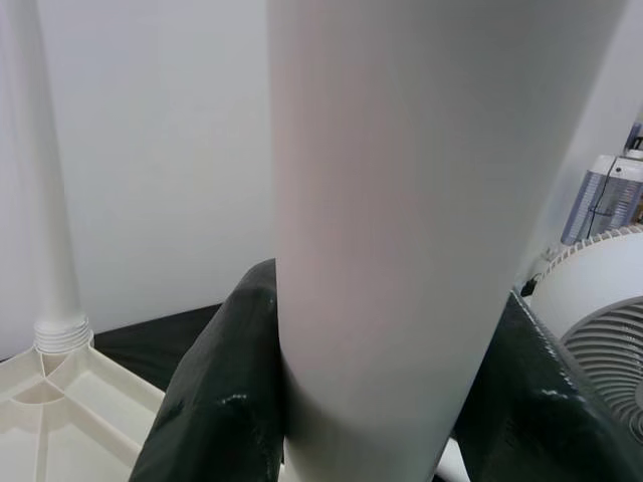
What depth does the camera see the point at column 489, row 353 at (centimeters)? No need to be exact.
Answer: 6 centimeters
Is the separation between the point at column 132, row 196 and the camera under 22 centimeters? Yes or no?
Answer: no
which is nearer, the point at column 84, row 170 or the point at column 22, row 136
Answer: the point at column 22, row 136
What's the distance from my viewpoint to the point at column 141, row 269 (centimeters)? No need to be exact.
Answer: 46 centimeters
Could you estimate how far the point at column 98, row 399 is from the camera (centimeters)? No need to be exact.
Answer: 40 centimeters
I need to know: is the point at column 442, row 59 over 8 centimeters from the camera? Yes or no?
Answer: no
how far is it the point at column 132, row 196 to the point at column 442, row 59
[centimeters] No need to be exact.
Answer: 44 centimeters
